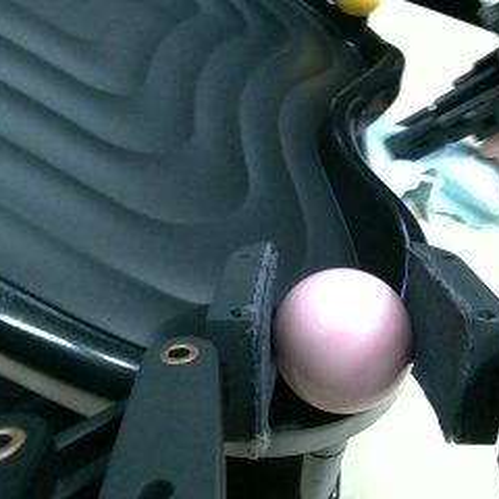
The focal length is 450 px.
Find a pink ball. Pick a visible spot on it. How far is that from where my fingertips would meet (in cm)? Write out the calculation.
Where the fingertips would meet: pixel (340, 279), depth ≈ 11.4 cm
Pink ball: pixel (342, 337), depth ≈ 8.9 cm
Forward = object depth - fingertip depth = 8.9 - 11.4 = -2.5 cm
Right of the fingertips ≈ -0.2 cm
Down from the fingertips ≈ 1.0 cm
Straight-line distance = sqrt(forward^2 + right^2 + down^2) = sqrt((-2.5)^2 + (-0.2)^2 + 1.0^2) = 2.7 cm
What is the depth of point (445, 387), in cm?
8.1
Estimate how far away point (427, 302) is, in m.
0.090
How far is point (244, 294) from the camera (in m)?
0.082
